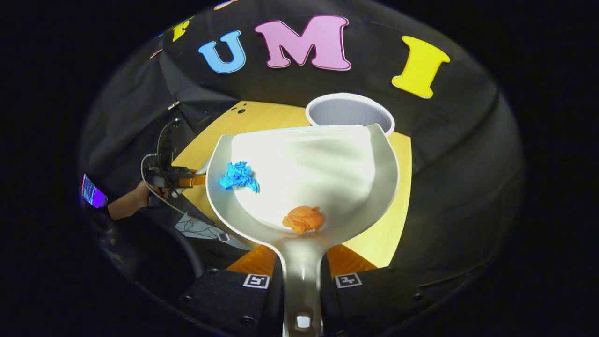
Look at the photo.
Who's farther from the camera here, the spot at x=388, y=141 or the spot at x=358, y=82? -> the spot at x=358, y=82
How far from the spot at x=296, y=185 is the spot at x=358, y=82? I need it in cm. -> 49.8 cm
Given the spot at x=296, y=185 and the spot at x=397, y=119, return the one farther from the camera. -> the spot at x=397, y=119
